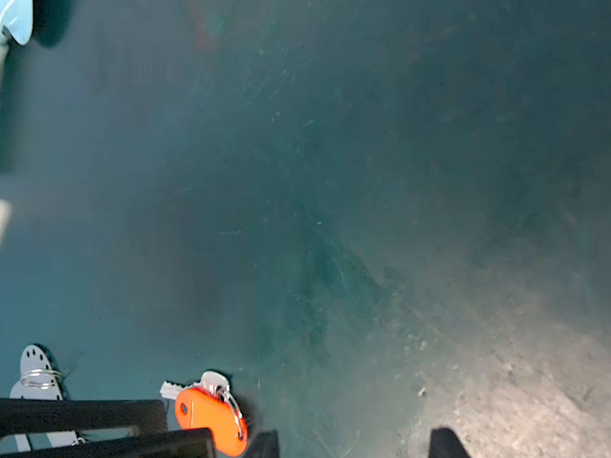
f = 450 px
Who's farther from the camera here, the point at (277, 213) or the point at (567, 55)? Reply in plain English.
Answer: The point at (277, 213) is more distant.
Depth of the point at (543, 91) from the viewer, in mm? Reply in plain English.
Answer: It's 138 mm away.
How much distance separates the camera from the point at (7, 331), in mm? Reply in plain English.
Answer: About 356 mm.
